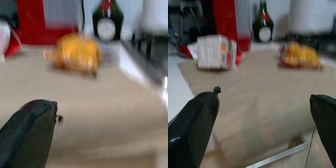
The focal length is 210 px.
The distance from the camera to the spot at pixel [165, 27] is 502 mm.
The distance separating the spot at pixel [35, 94] and the packet near [73, 52] is roughly 99 mm.
Depth-wise, the spot at pixel [19, 44] exceeds the packet near [73, 52] by 117 mm.
The camera sees the spot at pixel [117, 84] at a depth of 274 mm.
Along the optical axis, the spot at pixel [128, 73] lies beyond the spot at pixel [68, 146] by 111 mm.
The estimated distance from the spot at pixel [19, 44] to the spot at pixel [165, 27] is 348 mm.
The depth of the spot at pixel [21, 95] is 244 mm.
The range from the camera to the spot at pixel [35, 94] is 247 mm.
